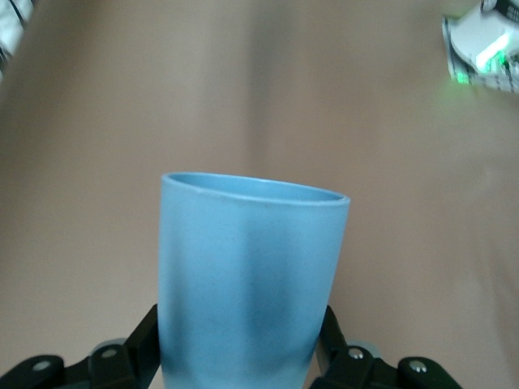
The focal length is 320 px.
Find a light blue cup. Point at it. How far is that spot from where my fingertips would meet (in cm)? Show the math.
Where the fingertips would meet: at (242, 316), depth ≈ 16.4 cm
Light blue cup: at (249, 246), depth ≈ 9.7 cm
Forward = object depth − fingertip depth = 9.7 − 16.4 = -6.7 cm
Right of the fingertips ≈ 0.6 cm
Down from the fingertips ≈ -4.7 cm
Total distance = √(forward² + right² + down²) = √((-6.7)² + 0.6² + (-4.7)²) = 8.2 cm
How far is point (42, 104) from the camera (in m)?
0.555
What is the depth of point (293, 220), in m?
0.099
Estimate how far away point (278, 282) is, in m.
0.104
